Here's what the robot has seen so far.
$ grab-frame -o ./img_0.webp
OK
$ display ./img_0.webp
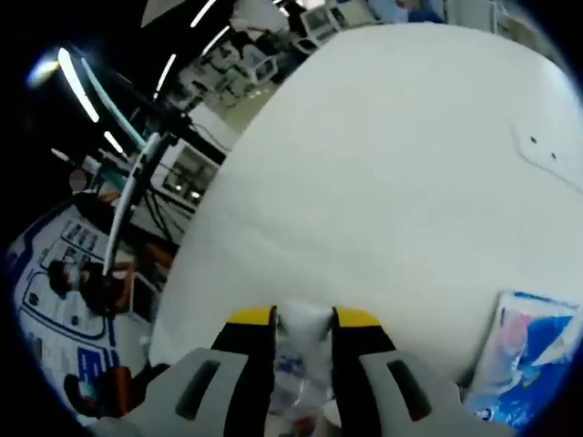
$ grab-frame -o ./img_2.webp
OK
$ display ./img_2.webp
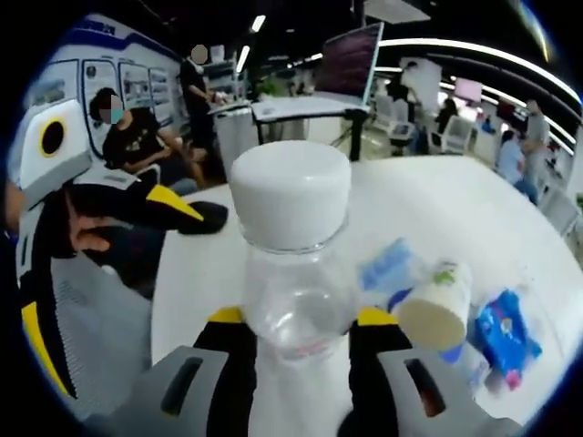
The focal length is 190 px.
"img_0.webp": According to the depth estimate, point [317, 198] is 0.192 meters from the camera.
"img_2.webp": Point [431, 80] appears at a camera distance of 2.570 meters.
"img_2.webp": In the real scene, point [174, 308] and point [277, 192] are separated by 0.234 meters, point to point.
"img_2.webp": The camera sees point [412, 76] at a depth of 2.452 meters.
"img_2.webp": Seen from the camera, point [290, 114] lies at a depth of 0.350 meters.
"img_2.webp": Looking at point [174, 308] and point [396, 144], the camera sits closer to point [174, 308].
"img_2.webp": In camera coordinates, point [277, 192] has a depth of 0.043 meters.
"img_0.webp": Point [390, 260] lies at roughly 0.133 meters from the camera.
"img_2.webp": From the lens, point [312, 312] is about 0.066 meters away.
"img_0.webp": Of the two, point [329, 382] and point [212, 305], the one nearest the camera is point [329, 382].
